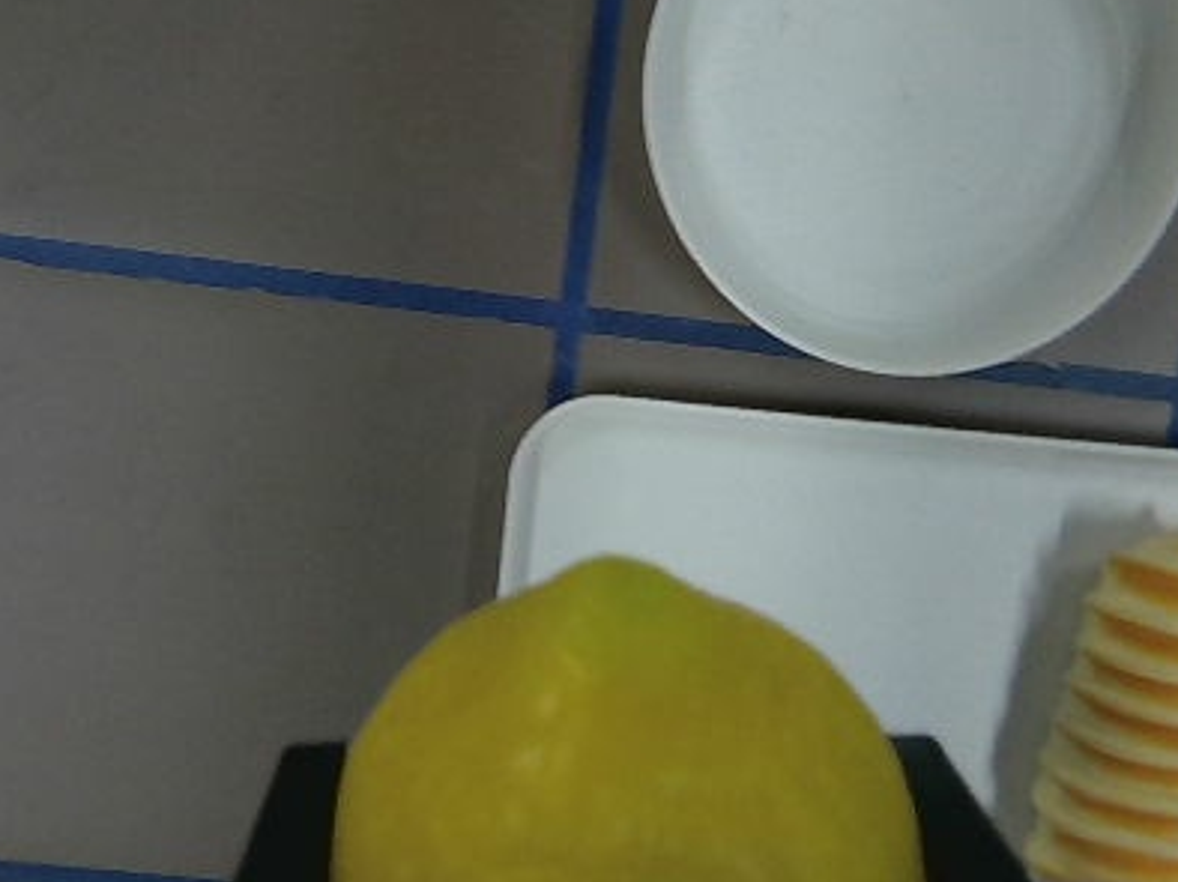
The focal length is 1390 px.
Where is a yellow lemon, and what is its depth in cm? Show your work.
Pixel: (626, 811)
Edges: (342, 792), (907, 792)
Apparent size = 907 - 342 = 565 px
Real size ≈ 5.7 cm
Depth = focal length * real size / apparent size = 1390 * 5.7 / 565 = 14.0 cm
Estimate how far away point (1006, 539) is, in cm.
52.8
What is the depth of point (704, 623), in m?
0.149
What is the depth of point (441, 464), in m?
0.515
